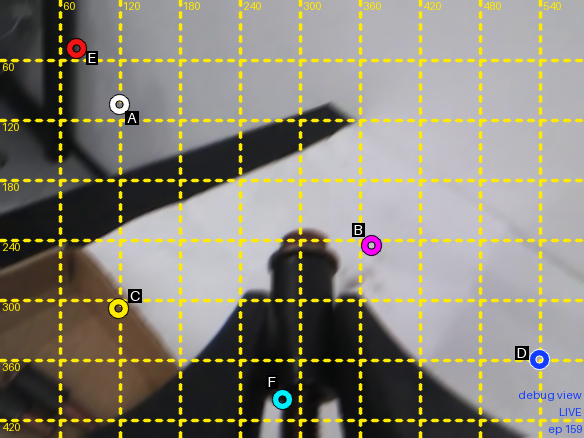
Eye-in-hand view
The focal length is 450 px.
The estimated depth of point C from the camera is 36 centimeters.
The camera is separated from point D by 51 centimeters.
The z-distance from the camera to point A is 120 centimeters.
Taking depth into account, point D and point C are 45 centimeters apart.
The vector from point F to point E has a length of 135 centimeters.
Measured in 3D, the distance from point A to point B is 91 centimeters.
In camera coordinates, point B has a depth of 55 centimeters.
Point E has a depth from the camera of 123 centimeters.
